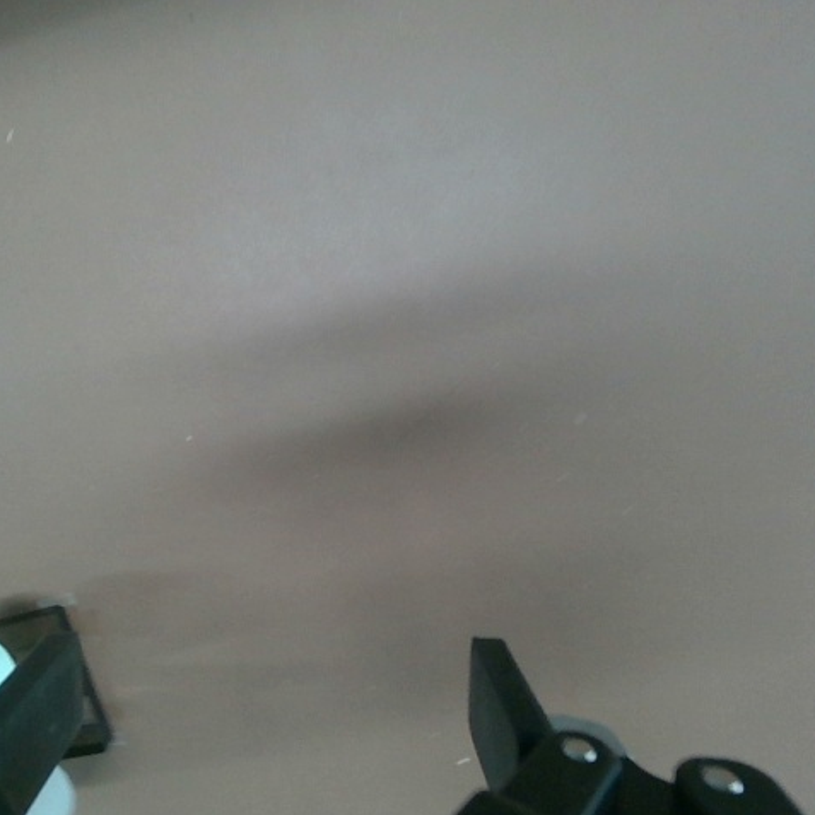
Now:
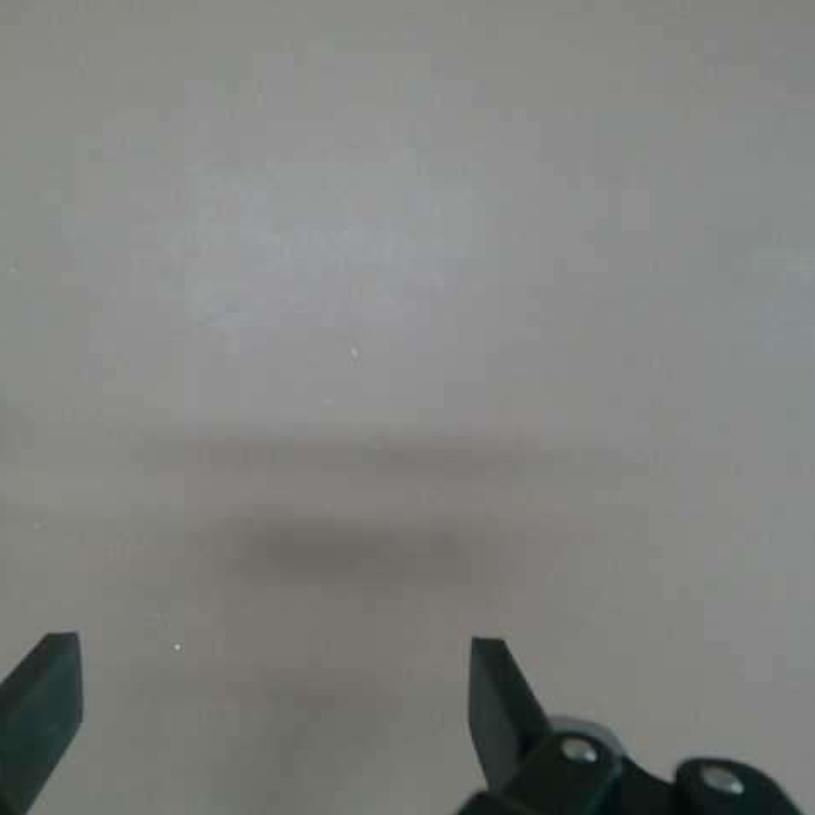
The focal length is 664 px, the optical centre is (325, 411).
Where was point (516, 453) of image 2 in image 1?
[794, 472]
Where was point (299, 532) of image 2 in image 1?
[567, 617]
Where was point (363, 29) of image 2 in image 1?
[502, 54]
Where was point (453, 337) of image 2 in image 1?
[692, 367]
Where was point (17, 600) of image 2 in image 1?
[290, 754]
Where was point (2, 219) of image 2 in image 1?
[164, 387]
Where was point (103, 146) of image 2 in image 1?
[247, 277]
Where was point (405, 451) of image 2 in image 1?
[665, 504]
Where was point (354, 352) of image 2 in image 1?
[582, 416]
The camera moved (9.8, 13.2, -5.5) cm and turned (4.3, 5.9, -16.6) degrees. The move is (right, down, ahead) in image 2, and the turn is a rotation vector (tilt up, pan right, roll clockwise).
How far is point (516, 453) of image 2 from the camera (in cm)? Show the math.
Match in image 1: (794, 472)
Lens distortion: small
Corrected for the turn = (794, 472) rotated by (-4.3, -5.9, 16.6) degrees = (664, 633)
Shift in y = 633 - 453 = 180 px
Pixels from centre = 633 - 411 = 222 px
Depth = (focal length * move down - pixels from centre * move ahead) / shift = (664 * 13.2 - 222 * (-5.5)) / 180 = (8764.8 - (-1221)) / 180 = 9985.8 / 180 = 55.5 cm
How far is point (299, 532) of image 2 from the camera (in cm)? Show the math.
Match in image 1: (567, 617)
Lens distortion: small
Corrected for the turn = (567, 617) rotated by (-4.3, -5.9, 16.6) degrees = (424, 718)
Shift in y = 718 - 532 = 186 px
Pixels from centre = 718 - 411 = 307 px
Depth = (focal length * move down - pixels from centre * move ahead) / shift = (664 * 13.2 - 307 * (-5.5)) / 186 = (8764.8 - (-1688.5)) / 186 = 10453.3 / 186 = 56.2 cm
